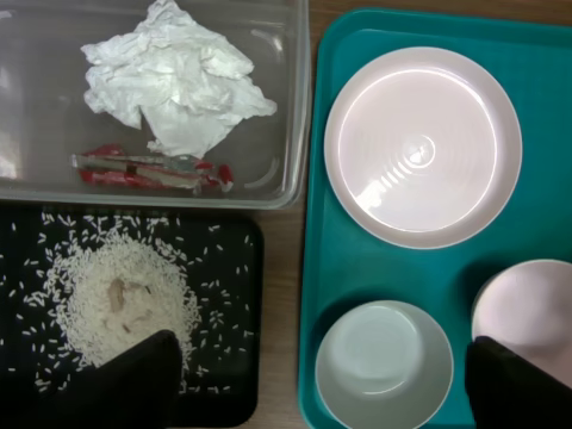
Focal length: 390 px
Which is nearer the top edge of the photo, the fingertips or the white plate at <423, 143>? The white plate at <423, 143> is nearer the top of the photo than the fingertips.
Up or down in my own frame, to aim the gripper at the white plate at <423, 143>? Go down.
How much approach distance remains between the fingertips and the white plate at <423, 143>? Around 29.8 centimeters to go.
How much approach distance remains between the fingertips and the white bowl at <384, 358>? Around 20.6 centimeters to go.
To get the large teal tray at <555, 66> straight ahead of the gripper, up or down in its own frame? Move up.
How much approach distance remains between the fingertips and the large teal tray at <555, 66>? Around 34.5 centimeters to go.
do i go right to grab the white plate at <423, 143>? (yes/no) Yes
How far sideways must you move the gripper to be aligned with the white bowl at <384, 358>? 5.8 centimeters to the right, approximately.
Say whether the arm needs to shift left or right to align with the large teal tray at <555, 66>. Right, that's it.
